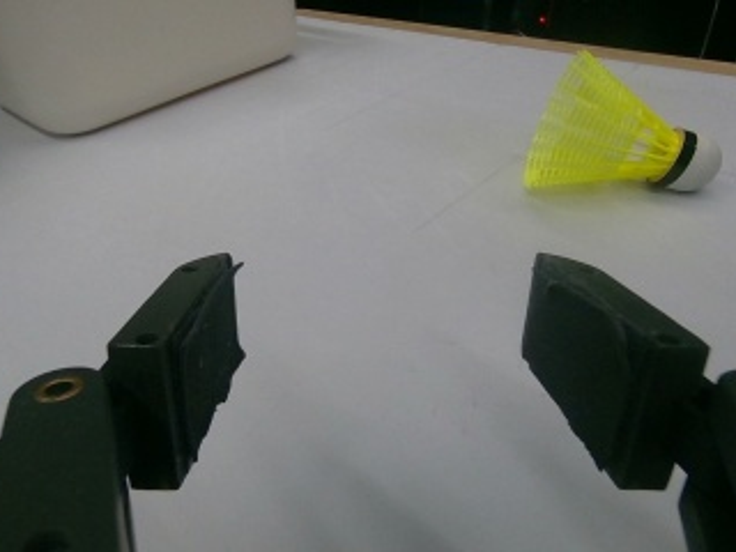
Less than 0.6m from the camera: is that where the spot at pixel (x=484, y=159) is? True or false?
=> True.
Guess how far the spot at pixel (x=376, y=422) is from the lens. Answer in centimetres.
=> Roughly 15.4cm.
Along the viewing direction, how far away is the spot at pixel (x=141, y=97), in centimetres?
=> Roughly 35.5cm.
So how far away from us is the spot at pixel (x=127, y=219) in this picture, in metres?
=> Roughly 0.254m.
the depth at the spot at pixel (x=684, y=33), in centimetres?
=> Roughly 134.4cm.
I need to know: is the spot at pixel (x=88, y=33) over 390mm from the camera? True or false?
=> False.
